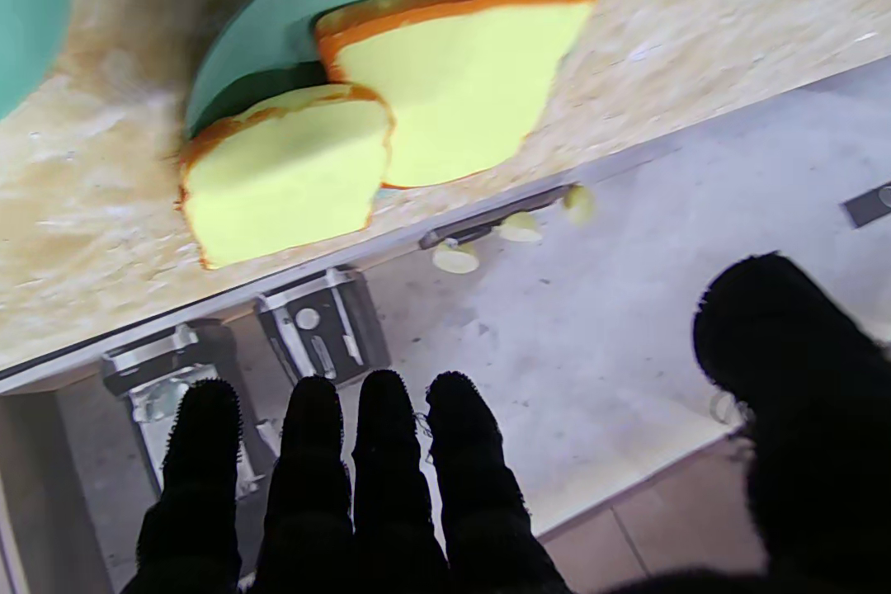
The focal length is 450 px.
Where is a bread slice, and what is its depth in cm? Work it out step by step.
Position in the image: (285, 162)
Edge pixels: (182, 199), (388, 143)
Apparent span = √((388 - 182)² + (199 - 143)²) = 213 px
Actual span ≈ 9.7 cm
Distance = focal length · actual span / apparent span = 450 · 9.7 / 213 = 20.5 cm
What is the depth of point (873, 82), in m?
0.570
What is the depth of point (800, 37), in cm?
38.1
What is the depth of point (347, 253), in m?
0.441
